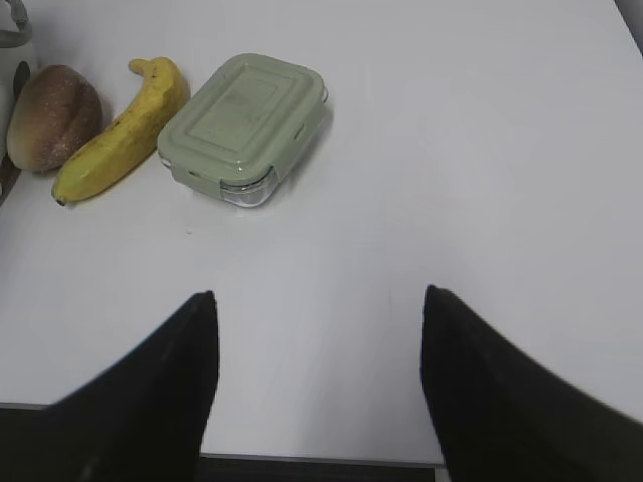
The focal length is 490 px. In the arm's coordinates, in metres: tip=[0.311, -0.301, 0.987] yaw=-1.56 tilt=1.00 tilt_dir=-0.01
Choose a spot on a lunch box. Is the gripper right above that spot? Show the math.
Lunch box: at (246, 126)
Going straight down, the gripper lands at: (301, 458)
Offset right in the image ≈ -0.046 m
Offset up in the image ≈ 0.235 m
Image right, in the arm's axes = (cos(yaw), sin(yaw)) = (cos(-1.56), sin(-1.56)) = (0.011, -1.000)
Image up, in the arm's axes = (-sin(yaw), cos(yaw)) = (1.000, 0.011)
Move = offset right × image right + offset up × image up = -0.046 × (0.011, -1.000) + 0.235 × (1.000, 0.011) = (0.234, 0.049) m
Goal = tip + move = (0.311, -0.301) + (0.234, 0.049) = (0.545, -0.252) m
Distance to move = √(0.234² + 0.049²) = 0.239 m
Lined up (within 0.02 m)? 0.239 ≥ 0.02, so no
